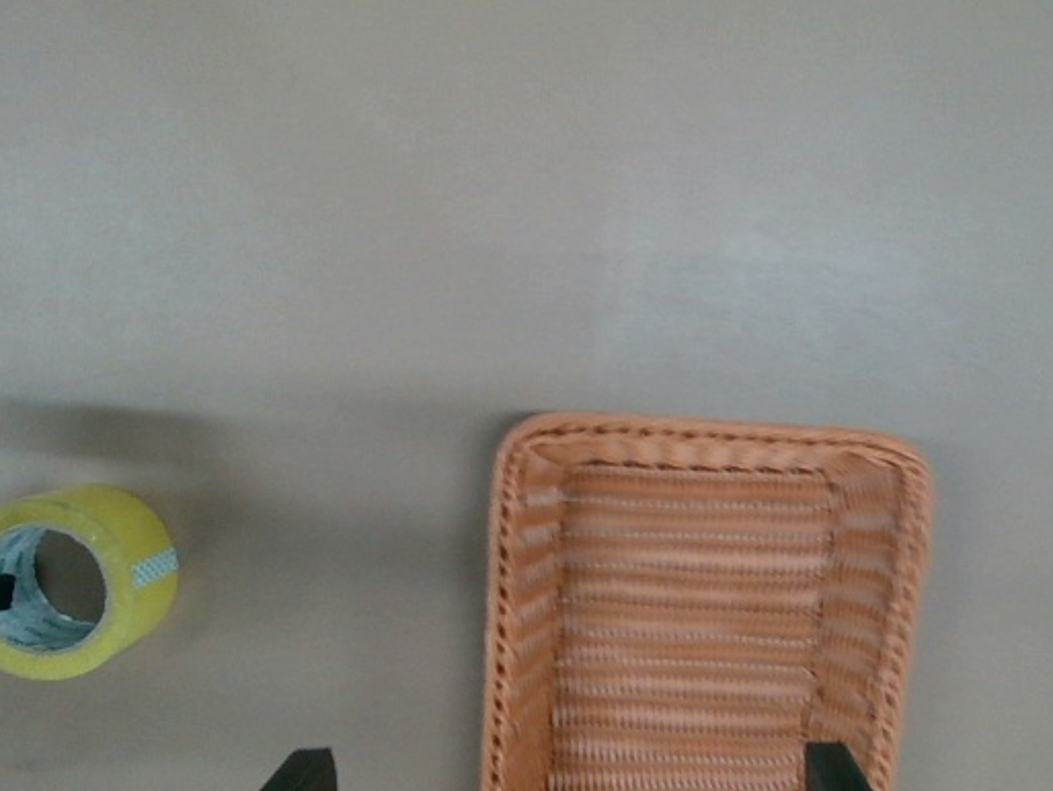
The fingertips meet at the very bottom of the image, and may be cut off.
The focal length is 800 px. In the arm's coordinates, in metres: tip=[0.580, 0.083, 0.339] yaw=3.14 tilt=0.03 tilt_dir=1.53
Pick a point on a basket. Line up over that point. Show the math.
Basket: at (906, 592)
Where the gripper would land: (602, 485)
Offset right in the picture ≈ 0.174 m
Offset up in the picture ≈ -0.057 m
Picture right, in the arm's axes = (cos(yaw), sin(yaw)) = (cos(3.14), sin(3.14)) = (-1.000, 0.002)
Picture up, in the arm's axes = (-sin(yaw), cos(yaw)) = (-0.002, -1.000)
Move = offset right × picture right + offset up × picture up = 0.174 × (-1.000, 0.002) + (-0.057) × (-0.002, -1.000) = (-0.174, 0.057) m
Target = tip + move = (0.580, 0.083) + (-0.174, 0.057) = (0.406, 0.140) m
Length of the move = √((-0.174)² + 0.057²) = 0.183 m
Lined up before the move (within 0.02 m)? 0.183 ≥ 0.02, so no
